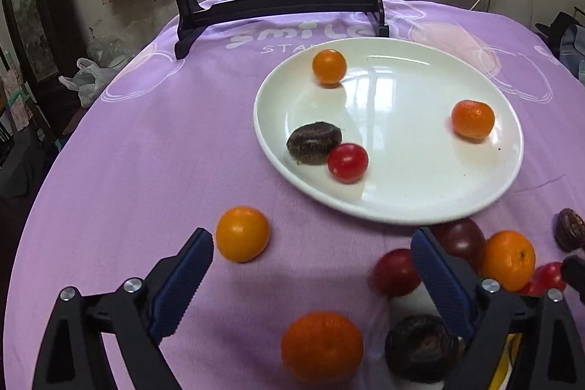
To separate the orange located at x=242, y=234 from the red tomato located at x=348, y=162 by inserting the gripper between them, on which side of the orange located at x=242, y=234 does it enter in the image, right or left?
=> right
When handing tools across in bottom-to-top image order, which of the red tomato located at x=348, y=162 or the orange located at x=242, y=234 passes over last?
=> the red tomato
